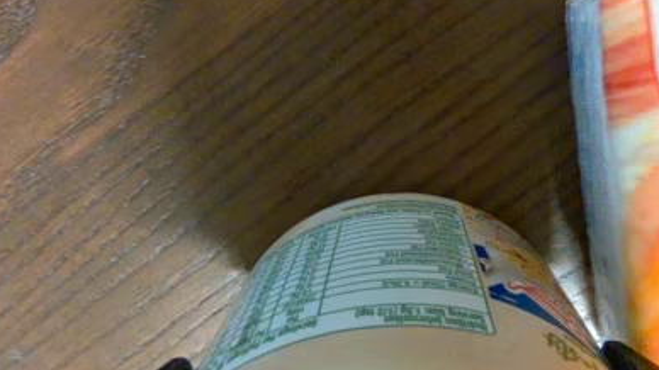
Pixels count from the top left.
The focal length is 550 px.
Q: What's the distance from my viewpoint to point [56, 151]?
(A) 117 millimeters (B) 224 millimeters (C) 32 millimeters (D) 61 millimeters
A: (A)
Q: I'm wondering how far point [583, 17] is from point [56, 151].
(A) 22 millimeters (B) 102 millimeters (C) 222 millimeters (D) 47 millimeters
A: (B)
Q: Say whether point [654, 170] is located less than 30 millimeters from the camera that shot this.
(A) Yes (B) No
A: (B)
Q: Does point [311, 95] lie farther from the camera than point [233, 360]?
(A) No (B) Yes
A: (B)
